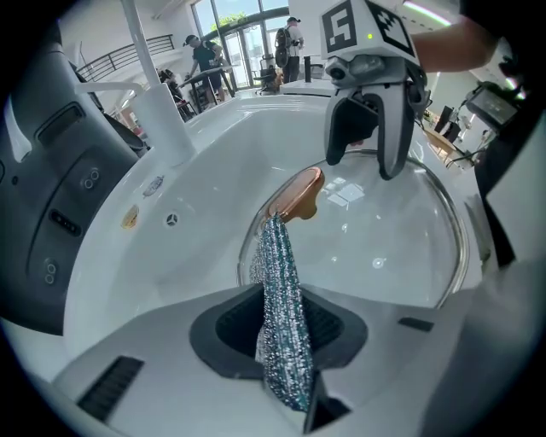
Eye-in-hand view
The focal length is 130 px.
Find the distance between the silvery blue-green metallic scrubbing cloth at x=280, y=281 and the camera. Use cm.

That's 8.4 cm.

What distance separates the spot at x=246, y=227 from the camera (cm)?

Its depth is about 28.3 cm.

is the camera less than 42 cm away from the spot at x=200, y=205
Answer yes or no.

Yes

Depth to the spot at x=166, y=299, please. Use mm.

122 mm from the camera.

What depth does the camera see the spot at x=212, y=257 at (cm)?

I'd estimate 22.3 cm.

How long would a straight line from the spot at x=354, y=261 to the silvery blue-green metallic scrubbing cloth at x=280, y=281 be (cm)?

Somewhere around 18.6 cm.

